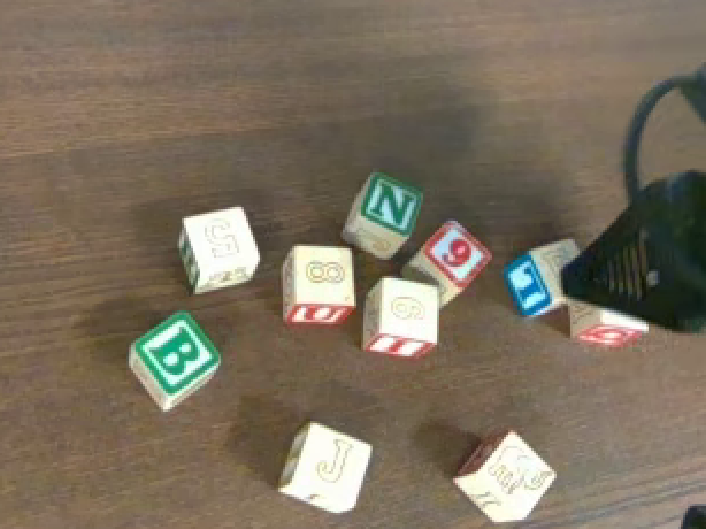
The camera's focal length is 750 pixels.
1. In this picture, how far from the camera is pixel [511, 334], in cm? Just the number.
42.3
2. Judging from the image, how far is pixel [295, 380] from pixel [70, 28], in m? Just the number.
0.234
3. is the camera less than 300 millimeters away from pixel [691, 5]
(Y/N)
N
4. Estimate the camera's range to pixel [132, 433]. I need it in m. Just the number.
0.338
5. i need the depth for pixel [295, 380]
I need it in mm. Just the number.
373
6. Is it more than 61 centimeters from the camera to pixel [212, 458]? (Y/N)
N
